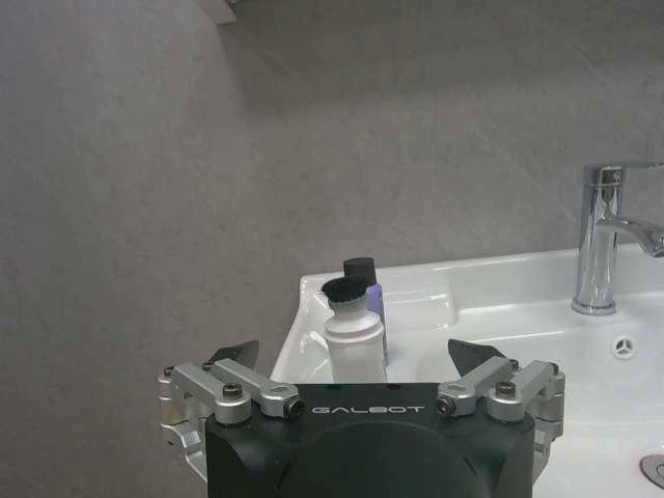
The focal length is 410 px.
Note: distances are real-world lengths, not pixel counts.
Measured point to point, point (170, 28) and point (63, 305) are 18 in apart.
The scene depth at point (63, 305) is 26 in.
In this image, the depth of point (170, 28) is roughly 22 in.
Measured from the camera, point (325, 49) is 22 in away.
